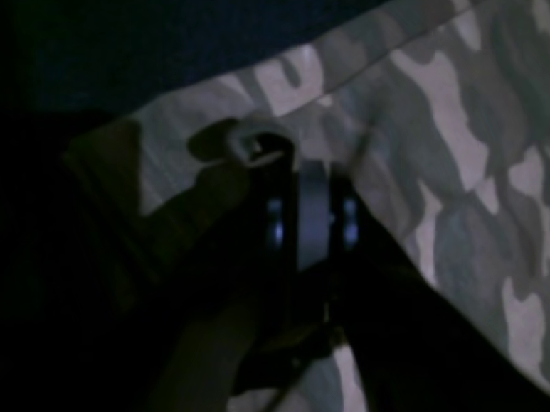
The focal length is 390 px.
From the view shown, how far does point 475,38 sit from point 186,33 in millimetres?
107

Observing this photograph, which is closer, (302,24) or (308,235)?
(308,235)

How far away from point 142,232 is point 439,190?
4.23 inches

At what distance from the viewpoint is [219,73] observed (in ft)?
0.467

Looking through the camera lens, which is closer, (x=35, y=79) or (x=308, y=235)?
(x=308, y=235)

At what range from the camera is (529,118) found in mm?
142

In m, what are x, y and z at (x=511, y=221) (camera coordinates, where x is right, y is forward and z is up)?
(0.097, 0.150, -0.006)

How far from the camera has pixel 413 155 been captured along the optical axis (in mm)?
141

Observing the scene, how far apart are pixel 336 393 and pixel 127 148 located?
0.380 ft

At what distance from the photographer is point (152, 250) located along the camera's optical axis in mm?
130

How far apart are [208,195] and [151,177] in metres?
0.020

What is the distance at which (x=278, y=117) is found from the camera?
13.8cm

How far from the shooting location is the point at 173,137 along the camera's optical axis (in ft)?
0.444

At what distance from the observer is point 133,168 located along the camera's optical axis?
133 millimetres

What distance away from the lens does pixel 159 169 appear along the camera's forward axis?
13.4 cm

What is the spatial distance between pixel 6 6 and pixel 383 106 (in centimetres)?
13.3

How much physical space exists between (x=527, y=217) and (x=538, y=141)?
0.031 m

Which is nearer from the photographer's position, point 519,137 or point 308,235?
point 308,235

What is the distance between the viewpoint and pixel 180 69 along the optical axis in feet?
0.464

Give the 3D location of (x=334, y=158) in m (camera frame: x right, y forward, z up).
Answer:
(0.021, 0.138, 0.017)

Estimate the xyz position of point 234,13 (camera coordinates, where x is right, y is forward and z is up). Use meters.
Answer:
(-0.014, 0.144, 0.070)
